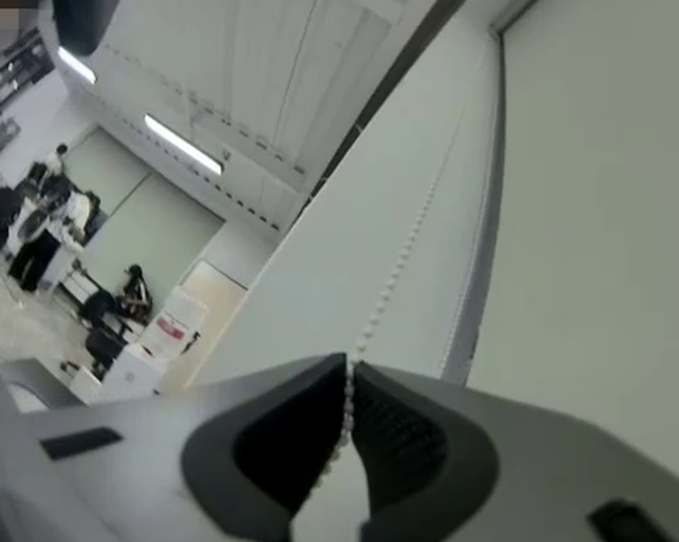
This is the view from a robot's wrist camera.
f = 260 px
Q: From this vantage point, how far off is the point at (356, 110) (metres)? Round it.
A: 1.27
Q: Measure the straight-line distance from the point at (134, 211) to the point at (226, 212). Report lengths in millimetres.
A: 1568
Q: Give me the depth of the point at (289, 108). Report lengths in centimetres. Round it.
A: 171
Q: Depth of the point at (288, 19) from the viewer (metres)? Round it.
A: 1.07
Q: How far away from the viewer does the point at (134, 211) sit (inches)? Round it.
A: 138
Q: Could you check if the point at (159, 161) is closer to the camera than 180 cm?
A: No.
